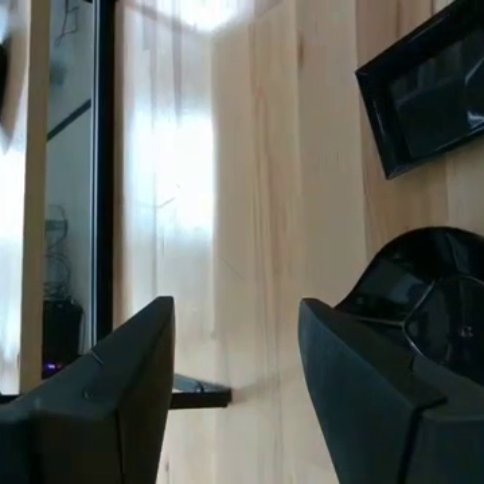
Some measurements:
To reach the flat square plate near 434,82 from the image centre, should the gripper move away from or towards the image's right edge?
Towards.
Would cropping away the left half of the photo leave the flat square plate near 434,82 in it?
Yes.
